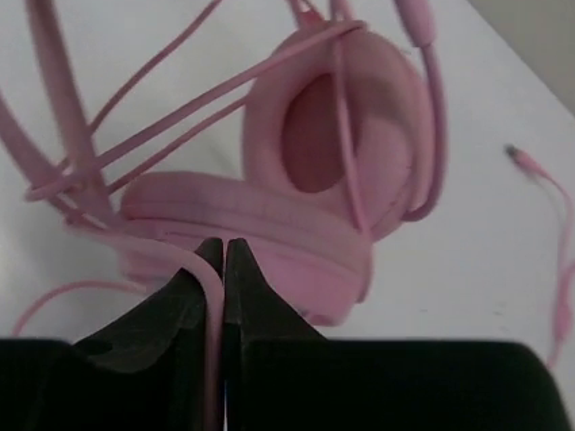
* **measured depth of point x=382, y=310:** 44 cm
* **sensor-to-point x=140, y=7 distance:** 43 cm
* **point x=110, y=174 depth:** 38 cm
* **spatial distance point x=110, y=174 to point x=138, y=76:** 9 cm
